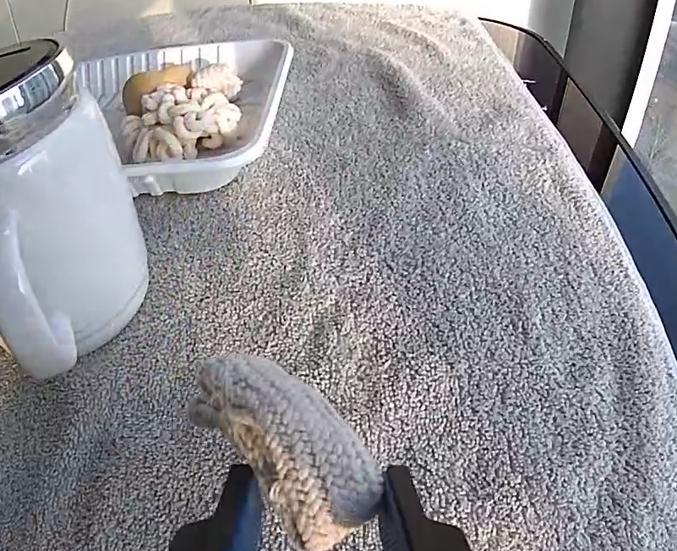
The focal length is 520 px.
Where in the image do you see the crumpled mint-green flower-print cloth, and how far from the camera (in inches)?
The camera can't see the crumpled mint-green flower-print cloth from here.
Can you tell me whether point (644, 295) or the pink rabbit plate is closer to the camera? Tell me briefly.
I can't answer that: there isn't a pink rabbit plate in the photo.
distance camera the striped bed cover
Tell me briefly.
The camera can't see the striped bed cover from here.
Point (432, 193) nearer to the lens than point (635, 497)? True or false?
False.
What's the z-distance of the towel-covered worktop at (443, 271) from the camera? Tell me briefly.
9.3 inches from the camera.
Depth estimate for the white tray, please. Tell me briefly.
About 11.7 inches from the camera.
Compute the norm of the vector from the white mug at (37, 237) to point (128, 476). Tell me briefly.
3.6 inches or so.
